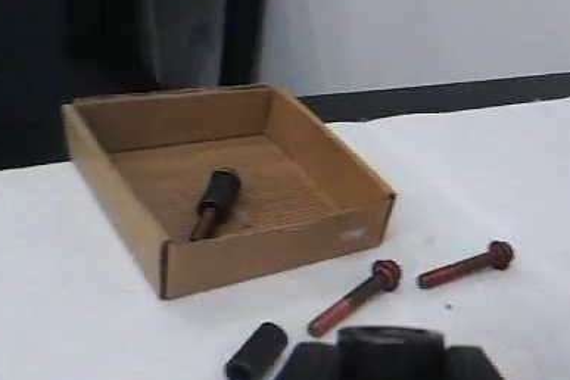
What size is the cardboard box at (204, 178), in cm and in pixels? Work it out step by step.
Actual size ≈ 15.8 cm
Edge pixels: (102, 204), (344, 144)
Apparent size = √((344 - 102)² + (204 - 144)²) = 249 px
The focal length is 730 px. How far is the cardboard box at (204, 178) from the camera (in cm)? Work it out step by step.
Depth = focal length × actual size / apparent size = 730 × 15.8 / 249 = 46.3 cm
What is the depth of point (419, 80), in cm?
114.2
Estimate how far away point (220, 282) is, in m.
0.40
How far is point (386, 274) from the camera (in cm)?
42.9
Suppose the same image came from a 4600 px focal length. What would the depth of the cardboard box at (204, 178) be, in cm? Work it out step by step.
Depth = focal length × actual size / apparent size = 4600 × 15.8 / 249 = 291.9 cm
